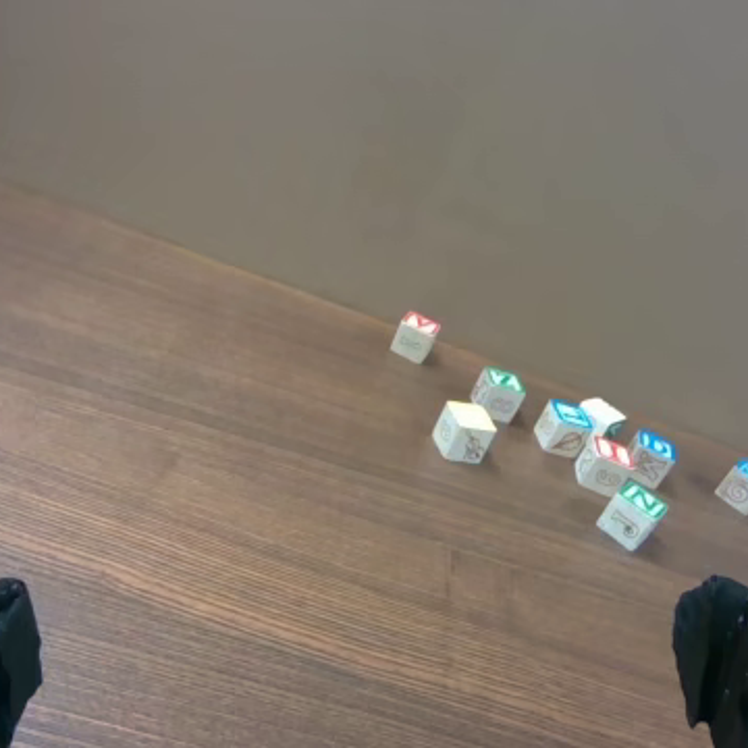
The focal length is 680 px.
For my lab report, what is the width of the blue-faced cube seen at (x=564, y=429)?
4 centimeters
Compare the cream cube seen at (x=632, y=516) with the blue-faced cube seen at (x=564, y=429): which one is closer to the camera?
the cream cube
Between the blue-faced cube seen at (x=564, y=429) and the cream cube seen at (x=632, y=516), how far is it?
9 centimeters
